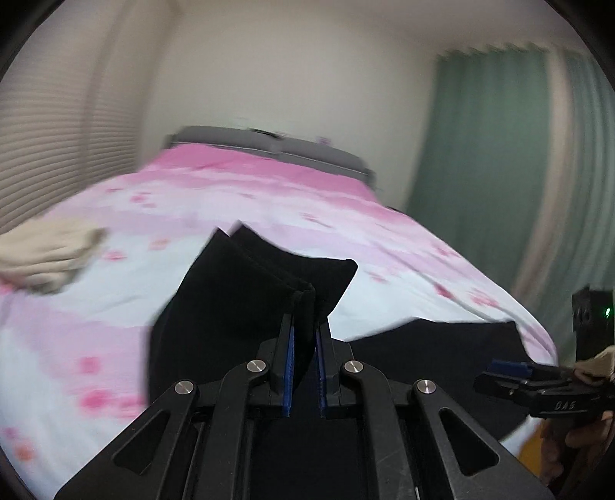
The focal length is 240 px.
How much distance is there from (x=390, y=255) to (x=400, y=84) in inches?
96.89

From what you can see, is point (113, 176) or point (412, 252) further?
point (113, 176)

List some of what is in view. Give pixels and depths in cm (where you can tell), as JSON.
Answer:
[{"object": "pink floral bedspread", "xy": [269, 200]}, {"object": "pink-and-white bed", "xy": [231, 200], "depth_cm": 72.0}, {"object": "beige cloth", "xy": [50, 254]}, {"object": "black pants", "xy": [238, 296]}]

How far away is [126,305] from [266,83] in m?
2.340

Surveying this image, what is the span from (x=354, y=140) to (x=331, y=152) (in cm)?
39.5

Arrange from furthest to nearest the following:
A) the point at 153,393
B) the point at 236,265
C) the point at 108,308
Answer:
the point at 108,308 > the point at 153,393 > the point at 236,265

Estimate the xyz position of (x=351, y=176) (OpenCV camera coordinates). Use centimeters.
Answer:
(41.8, -78.0, 202.3)

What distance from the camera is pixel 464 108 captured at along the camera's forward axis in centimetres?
154.3

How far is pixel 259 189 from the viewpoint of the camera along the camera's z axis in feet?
3.189

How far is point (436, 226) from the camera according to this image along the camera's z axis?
1.988 m

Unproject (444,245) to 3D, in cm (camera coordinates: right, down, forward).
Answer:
(60.6, -7.3, 90.1)

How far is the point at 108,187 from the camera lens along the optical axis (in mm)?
653

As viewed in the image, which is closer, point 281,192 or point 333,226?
point 333,226

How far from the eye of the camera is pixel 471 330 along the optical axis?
0.414m

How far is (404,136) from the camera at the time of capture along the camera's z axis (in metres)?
2.217

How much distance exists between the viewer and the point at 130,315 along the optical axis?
0.884 ft

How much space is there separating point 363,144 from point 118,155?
2387 mm

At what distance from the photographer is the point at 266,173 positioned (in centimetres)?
137.3
